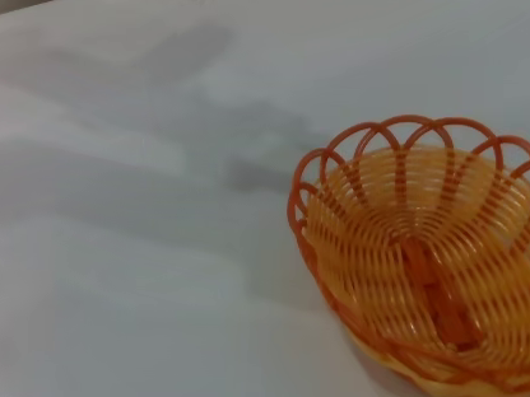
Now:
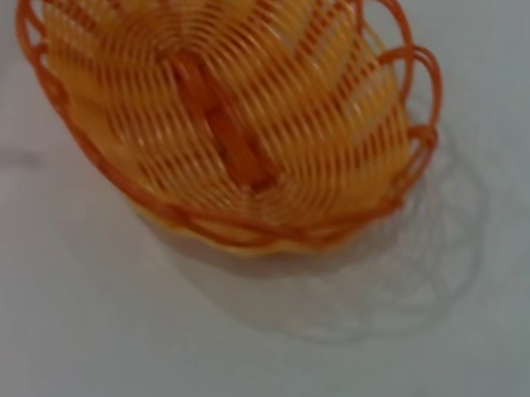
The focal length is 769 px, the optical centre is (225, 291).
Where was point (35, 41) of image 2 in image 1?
[299, 218]
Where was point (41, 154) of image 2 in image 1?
[287, 302]
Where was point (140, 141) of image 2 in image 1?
[367, 300]
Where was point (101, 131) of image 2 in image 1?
[337, 288]
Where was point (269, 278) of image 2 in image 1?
out of view
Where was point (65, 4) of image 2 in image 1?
[325, 196]
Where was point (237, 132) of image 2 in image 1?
[450, 304]
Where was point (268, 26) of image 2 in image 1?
[488, 226]
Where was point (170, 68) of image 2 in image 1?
[399, 250]
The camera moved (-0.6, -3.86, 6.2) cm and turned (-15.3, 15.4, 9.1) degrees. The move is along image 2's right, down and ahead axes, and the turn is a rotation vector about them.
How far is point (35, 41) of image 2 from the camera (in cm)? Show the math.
Match in image 1: (299, 218)
Lens distortion: small
Without the rotation = (299, 218) rotated by (15.3, -15.4, -9.1) degrees = (57, 3)
Parallax in y = 3 - 41 = -38 px
Pixels from centre = 3 - 291 = -288 px
Depth = (focal length × move down - pixels from centre × move ahead) / parallax = (769 × (-3.86) - (-288) × 6.2) / (-38) = (-2968.34 - (-1785.6)) / (-38) = -1182.74 / (-38) = 31.1 cm
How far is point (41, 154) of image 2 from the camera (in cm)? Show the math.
Match in image 1: (287, 302)
Lens distortion: small
Without the rotation = (287, 302) rotated by (15.3, -15.4, -9.1) degrees = (61, 97)
Parallax in y = 97 - 154 = -57 px
Pixels from centre = 97 - 291 = -194 px
Depth = (focal length × move down - pixels from centre × move ahead) / parallax = (769 × (-3.86) - (-194) × 6.2) / (-57) = (-2968.34 - (-1202.8)) / (-57) = -1765.54 / (-57) = 31.0 cm
